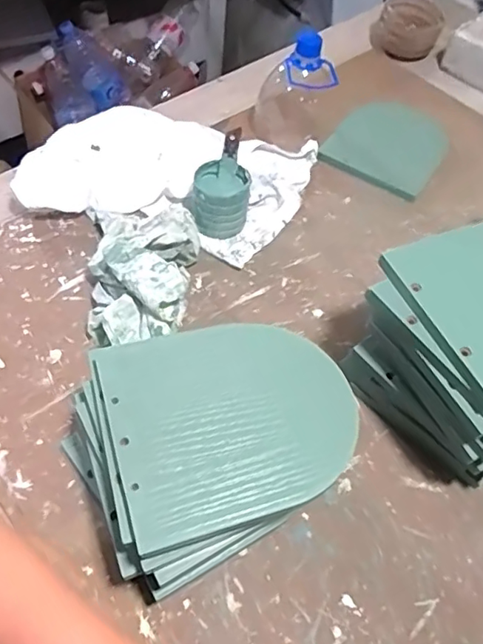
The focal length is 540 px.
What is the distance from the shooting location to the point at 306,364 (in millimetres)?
396

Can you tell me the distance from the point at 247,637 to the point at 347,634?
0.079 m

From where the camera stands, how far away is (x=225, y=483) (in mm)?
348

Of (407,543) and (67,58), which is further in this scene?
(67,58)

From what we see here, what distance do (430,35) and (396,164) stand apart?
11.94 inches

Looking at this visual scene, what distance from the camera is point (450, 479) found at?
496mm

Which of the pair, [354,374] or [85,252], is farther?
[85,252]

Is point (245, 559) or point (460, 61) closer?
point (245, 559)

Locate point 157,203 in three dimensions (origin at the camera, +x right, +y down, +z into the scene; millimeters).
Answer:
(-103, -146, 664)

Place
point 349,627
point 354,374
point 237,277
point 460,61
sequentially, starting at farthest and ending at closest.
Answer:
point 460,61 > point 237,277 > point 354,374 > point 349,627

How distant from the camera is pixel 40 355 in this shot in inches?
20.84

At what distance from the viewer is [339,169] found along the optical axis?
72.9 centimetres

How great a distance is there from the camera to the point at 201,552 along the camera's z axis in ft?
1.164

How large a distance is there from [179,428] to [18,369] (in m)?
0.234

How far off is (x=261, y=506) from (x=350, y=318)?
30.2 centimetres

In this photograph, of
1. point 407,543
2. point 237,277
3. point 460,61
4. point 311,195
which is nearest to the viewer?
point 407,543

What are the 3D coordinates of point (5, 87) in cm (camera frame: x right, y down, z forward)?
(-63.8, -63.2, 146.6)

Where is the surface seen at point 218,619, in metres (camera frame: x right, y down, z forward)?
(-0.018, 0.233, 0.410)

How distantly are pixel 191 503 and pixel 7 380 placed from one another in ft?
0.873

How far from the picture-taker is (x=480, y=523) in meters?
0.473

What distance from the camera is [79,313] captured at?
0.568m

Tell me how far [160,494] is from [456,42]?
861mm

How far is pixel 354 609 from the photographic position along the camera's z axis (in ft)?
1.391
